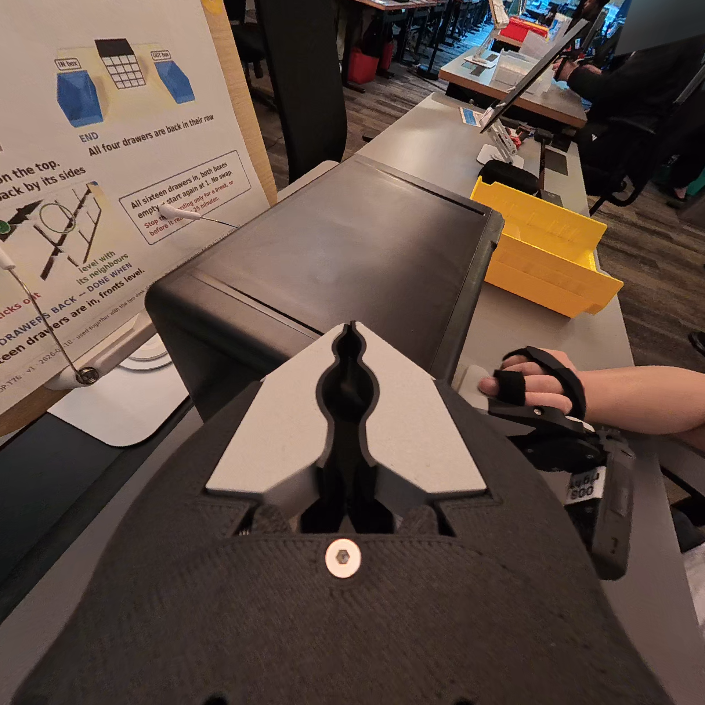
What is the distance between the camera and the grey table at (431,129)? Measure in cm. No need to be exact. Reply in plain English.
In this image, the depth of the grey table at (431,129) is roughly 117 cm.
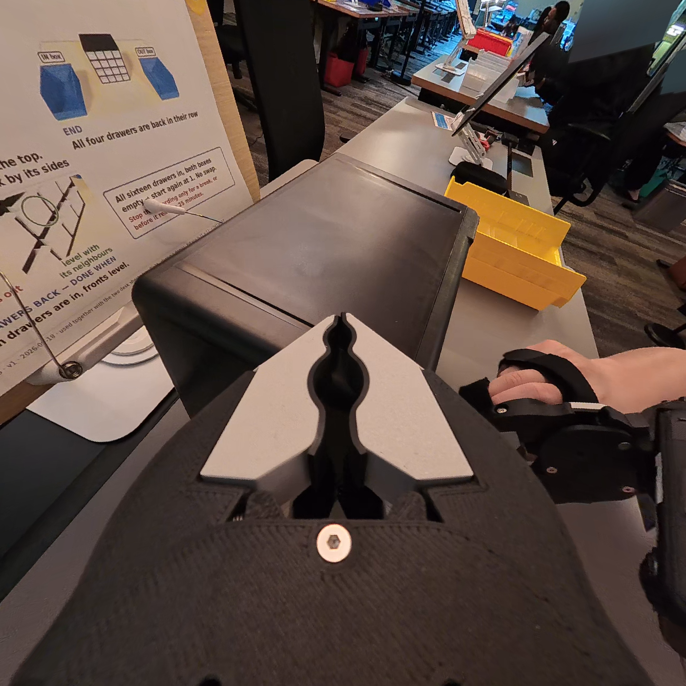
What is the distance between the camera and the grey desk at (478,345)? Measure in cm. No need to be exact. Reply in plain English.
In this image, the depth of the grey desk at (478,345) is roughly 49 cm.
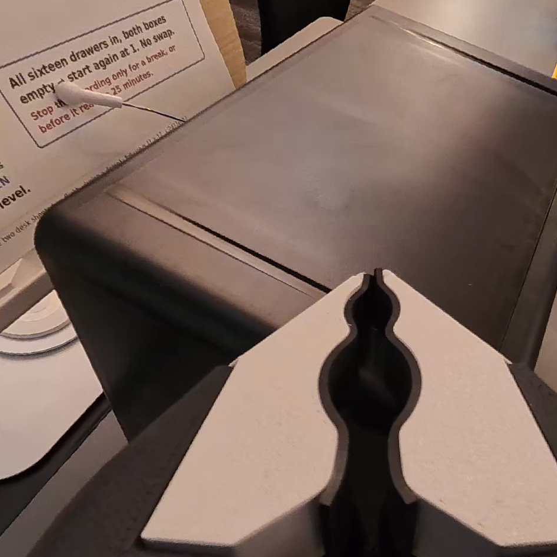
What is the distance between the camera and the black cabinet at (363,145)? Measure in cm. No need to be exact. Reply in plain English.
In this image, the depth of the black cabinet at (363,145) is roughly 21 cm.
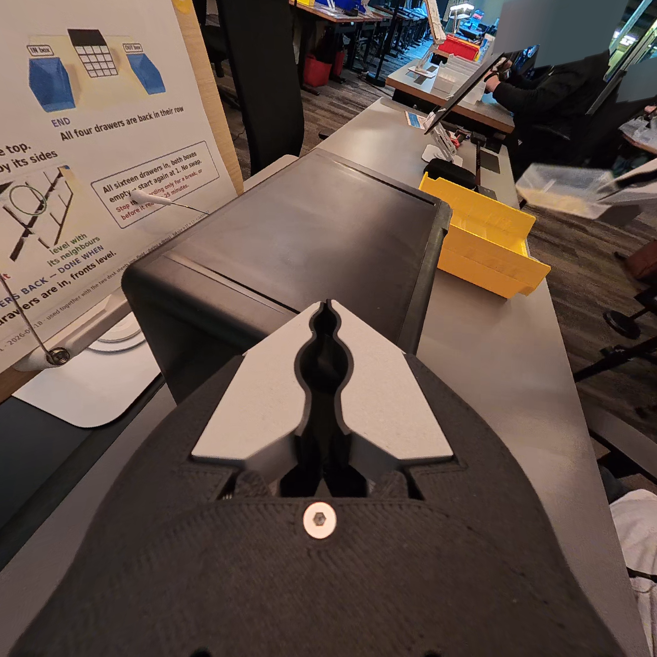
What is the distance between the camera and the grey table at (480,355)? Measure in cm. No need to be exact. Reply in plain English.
In this image, the depth of the grey table at (480,355) is roughly 47 cm.
